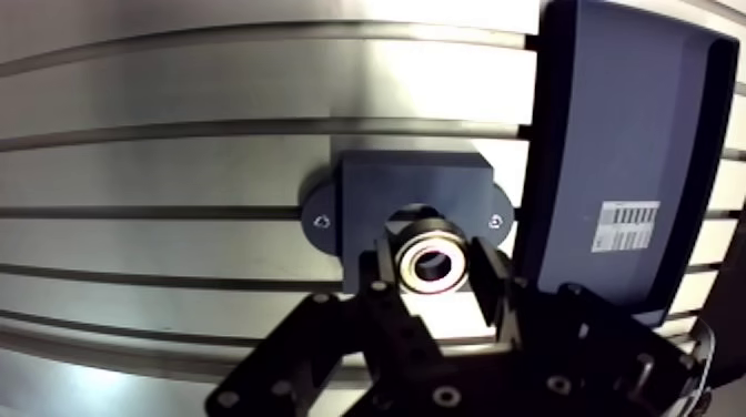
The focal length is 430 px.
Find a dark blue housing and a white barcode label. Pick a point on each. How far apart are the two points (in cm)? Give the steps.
Dark blue housing: at (390, 183), depth: about 20.3 cm
White barcode label: at (627, 225), depth: about 23.9 cm
Gap in the image plane: about 16.3 cm
Depth gap = 23.9 - 20.3 = 3.6 cm
Straight-line distance = sqrt(gap in the image plane^2 + depth gap^2) = sqrt(16.3^2 + 3.6^2) = 16.7 cm
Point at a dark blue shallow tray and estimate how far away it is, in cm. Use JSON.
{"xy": [627, 133], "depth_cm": 21.2}
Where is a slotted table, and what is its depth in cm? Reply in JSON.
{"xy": [167, 155], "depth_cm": 21.9}
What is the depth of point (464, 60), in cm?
20.1
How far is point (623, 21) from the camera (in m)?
0.183
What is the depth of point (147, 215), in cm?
23.8
